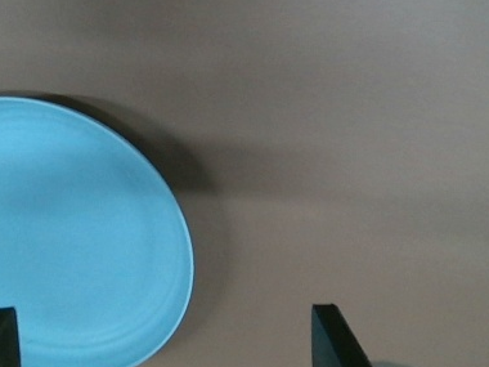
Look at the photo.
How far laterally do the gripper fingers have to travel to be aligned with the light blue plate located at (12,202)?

10.8 cm left

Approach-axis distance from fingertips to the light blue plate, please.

approximately 15.6 cm

